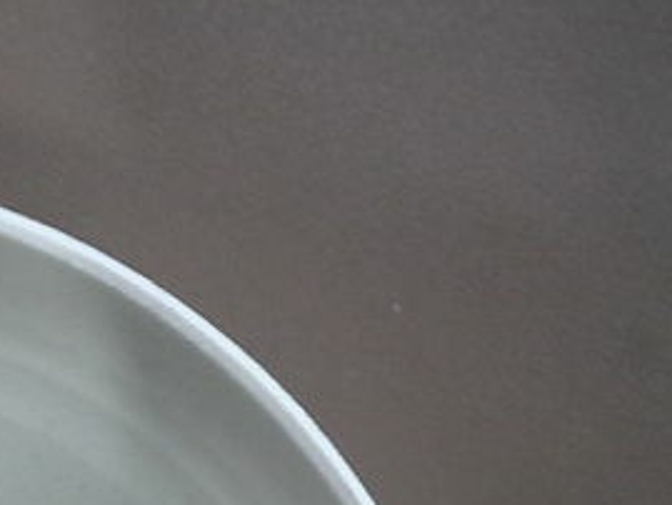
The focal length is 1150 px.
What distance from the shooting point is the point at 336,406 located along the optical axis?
0.17 metres

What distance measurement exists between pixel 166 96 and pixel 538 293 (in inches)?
2.44

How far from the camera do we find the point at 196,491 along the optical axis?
16.2 centimetres

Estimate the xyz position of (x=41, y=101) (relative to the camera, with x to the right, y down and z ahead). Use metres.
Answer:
(-0.044, -0.022, 0.173)

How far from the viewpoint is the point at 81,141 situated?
0.17 metres

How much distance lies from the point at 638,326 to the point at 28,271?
0.09m

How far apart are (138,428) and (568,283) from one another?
0.07m

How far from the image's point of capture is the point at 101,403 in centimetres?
16.2

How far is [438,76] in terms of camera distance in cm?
16.9

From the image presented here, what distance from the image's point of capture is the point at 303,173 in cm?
17.0

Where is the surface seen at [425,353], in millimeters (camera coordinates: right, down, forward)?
(13, 15, 169)

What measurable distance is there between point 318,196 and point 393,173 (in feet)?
0.04

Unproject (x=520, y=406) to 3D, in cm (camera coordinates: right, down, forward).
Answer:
(2.7, 2.2, 16.8)

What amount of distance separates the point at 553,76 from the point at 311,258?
1.74 inches

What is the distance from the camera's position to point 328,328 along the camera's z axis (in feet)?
0.56

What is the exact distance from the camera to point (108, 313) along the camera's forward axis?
6.19 inches

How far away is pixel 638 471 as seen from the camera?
0.546 ft
